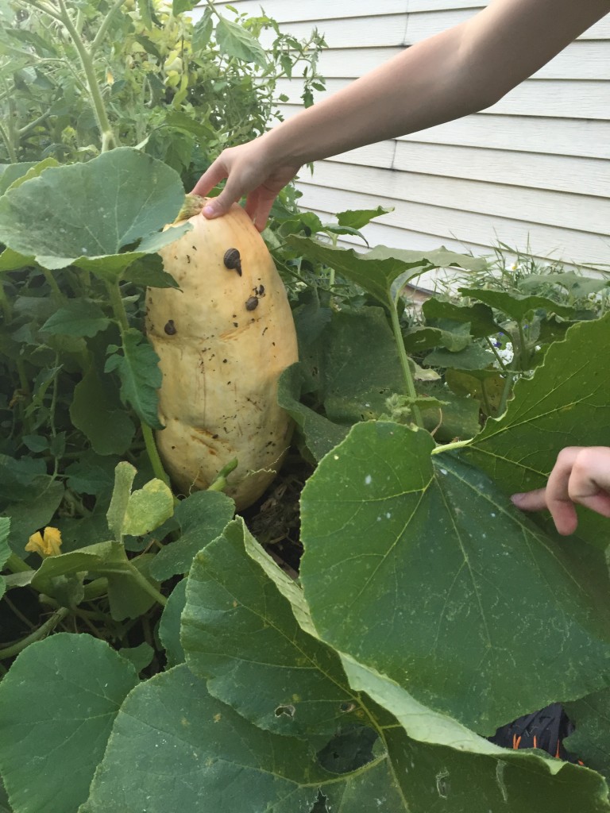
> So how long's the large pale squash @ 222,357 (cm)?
roughly 42.0 cm
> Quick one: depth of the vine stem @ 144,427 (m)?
roughly 1.103 m
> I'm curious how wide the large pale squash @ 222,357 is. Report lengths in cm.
roughly 18.1 cm
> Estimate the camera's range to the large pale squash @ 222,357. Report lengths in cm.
roughly 118.4 cm
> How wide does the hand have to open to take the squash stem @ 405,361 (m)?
roughly 0.011 m
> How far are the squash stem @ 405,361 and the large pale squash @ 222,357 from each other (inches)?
roughly 9.8 in
